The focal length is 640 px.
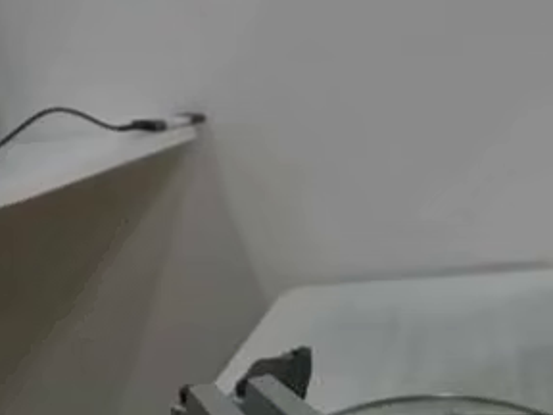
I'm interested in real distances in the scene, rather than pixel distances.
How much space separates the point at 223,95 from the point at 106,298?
0.320m

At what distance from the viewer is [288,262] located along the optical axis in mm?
802

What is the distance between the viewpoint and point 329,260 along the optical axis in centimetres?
78.5

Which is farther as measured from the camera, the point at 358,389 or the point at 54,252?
the point at 54,252

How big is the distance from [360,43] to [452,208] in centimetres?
21.6

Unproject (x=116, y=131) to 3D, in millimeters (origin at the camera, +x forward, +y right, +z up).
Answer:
(765, -175, 85)

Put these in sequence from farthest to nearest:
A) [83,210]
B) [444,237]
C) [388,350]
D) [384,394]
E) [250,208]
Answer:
[83,210] → [250,208] → [444,237] → [388,350] → [384,394]

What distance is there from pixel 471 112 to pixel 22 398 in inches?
29.10

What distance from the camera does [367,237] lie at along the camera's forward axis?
2.503ft

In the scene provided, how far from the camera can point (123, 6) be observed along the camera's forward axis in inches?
31.05

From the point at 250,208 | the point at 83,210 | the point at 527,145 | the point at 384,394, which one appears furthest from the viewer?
the point at 83,210

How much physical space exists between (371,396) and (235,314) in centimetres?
35.7

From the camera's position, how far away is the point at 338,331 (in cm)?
64.6

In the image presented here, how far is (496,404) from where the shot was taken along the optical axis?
17.88 inches

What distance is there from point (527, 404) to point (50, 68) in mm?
678

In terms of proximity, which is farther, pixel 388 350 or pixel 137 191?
pixel 137 191

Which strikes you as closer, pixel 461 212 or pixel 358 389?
pixel 358 389

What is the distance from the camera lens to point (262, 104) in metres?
0.764

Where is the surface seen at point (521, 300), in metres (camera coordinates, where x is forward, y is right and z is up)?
(0.621, 0.252, -0.097)

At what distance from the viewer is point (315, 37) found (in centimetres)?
72.5

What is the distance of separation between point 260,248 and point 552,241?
35.6 cm

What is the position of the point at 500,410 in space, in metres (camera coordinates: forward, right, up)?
(0.446, 0.165, -0.150)

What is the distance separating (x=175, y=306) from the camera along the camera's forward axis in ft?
2.835
